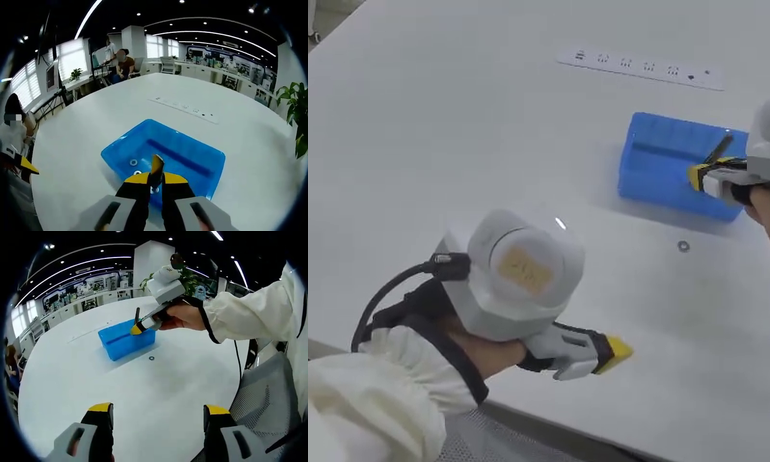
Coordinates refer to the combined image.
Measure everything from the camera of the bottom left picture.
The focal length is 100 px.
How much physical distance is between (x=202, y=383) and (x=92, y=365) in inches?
11.87

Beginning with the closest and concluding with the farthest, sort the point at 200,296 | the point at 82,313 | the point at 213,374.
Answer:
the point at 213,374
the point at 200,296
the point at 82,313

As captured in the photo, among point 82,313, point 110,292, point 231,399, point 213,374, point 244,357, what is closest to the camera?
point 231,399

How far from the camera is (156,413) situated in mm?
170

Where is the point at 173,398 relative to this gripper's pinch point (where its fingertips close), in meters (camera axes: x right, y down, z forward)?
(0.027, 0.033, 0.080)

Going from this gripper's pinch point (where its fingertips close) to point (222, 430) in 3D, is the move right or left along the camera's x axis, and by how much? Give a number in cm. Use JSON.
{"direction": "right", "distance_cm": 4.5}

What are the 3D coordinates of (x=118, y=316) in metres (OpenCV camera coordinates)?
(-0.235, -0.217, 0.523)

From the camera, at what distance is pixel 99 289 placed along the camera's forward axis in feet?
9.745

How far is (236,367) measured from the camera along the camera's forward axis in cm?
26.5

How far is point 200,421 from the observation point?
15.5cm

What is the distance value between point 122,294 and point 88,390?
3.467 meters

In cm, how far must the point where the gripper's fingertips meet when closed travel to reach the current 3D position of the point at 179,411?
8.8

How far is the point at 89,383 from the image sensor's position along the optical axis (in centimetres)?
20.4

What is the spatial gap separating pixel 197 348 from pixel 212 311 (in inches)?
6.77

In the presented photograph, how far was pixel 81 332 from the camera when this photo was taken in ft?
1.277

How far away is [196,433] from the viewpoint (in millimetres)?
136

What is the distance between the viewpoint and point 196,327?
0.694 feet

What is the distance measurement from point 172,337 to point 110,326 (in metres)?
0.297

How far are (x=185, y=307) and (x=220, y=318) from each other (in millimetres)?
75

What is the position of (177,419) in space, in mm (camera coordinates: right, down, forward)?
(35, 124, 160)

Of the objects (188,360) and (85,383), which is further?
(188,360)

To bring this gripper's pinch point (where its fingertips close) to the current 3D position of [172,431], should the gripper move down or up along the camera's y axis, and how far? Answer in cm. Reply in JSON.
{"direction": "down", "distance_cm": 8.1}

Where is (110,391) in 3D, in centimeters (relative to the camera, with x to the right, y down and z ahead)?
(-10.9, 8.3, 19.6)

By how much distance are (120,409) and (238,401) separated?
0.919 feet

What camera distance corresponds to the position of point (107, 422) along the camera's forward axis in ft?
0.218

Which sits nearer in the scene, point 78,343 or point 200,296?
point 78,343
